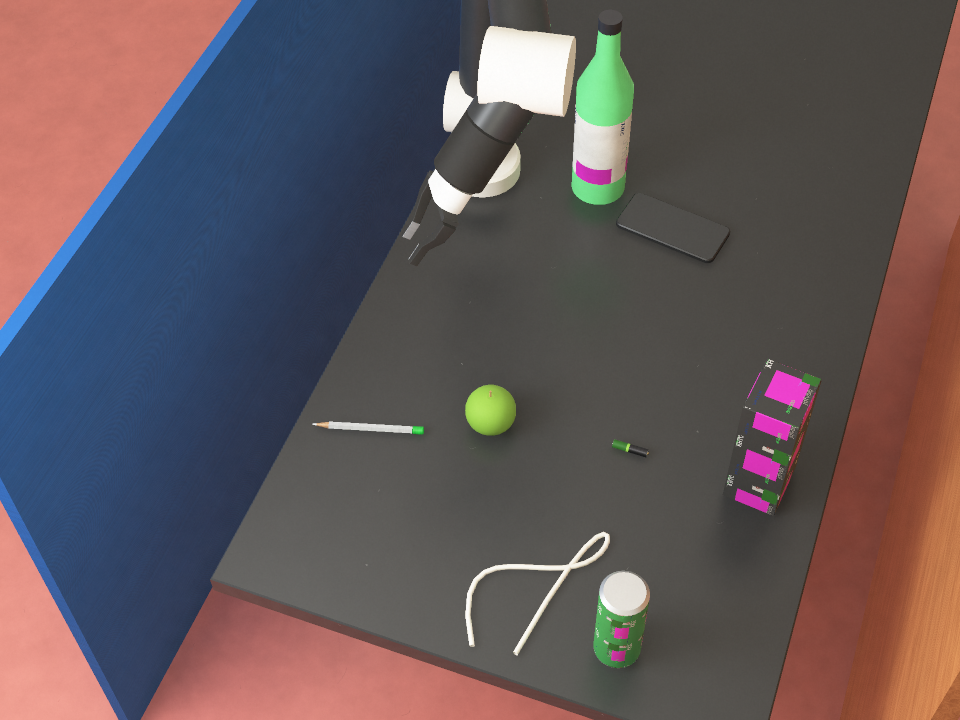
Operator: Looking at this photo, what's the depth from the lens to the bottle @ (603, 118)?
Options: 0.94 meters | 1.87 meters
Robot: 1.87 meters
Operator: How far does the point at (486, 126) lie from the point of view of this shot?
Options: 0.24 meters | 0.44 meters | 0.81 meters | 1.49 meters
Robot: 1.49 meters
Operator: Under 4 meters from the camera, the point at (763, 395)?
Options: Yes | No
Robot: Yes
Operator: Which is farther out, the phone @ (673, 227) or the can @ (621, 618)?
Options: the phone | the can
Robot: the phone
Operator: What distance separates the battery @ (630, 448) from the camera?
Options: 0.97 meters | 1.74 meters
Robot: 1.74 meters
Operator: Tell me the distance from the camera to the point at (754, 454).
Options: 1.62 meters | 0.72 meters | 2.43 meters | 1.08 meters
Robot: 1.62 meters
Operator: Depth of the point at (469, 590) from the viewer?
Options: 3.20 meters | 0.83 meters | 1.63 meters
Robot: 1.63 meters
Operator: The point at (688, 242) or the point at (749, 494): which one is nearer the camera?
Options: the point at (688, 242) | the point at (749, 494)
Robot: the point at (749, 494)
